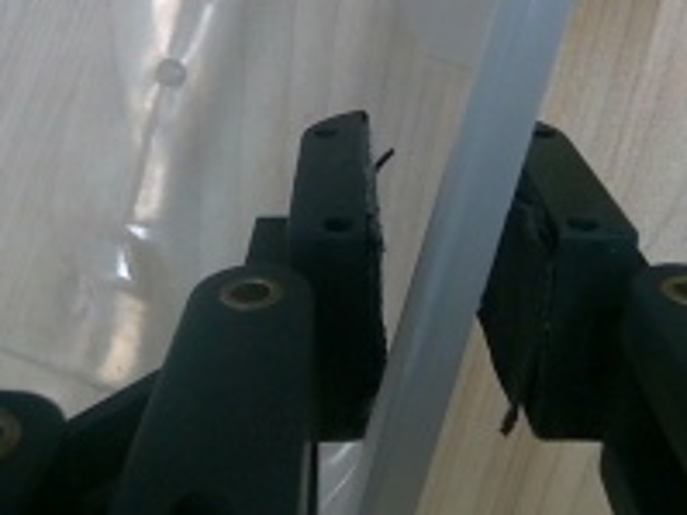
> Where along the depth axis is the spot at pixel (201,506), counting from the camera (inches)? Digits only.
2.2
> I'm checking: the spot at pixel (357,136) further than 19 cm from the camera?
No.
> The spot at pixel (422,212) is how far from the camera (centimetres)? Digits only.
15.9
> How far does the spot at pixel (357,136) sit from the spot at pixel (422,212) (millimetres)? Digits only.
60
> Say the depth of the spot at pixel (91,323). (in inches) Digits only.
6.9
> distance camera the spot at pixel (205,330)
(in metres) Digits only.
0.073
